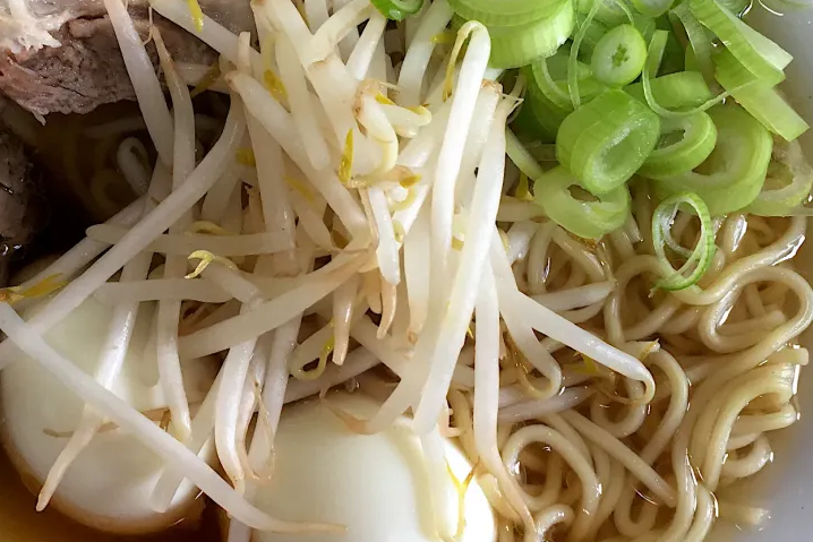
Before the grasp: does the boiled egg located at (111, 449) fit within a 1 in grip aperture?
No
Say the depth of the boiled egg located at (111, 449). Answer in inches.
9.0 in
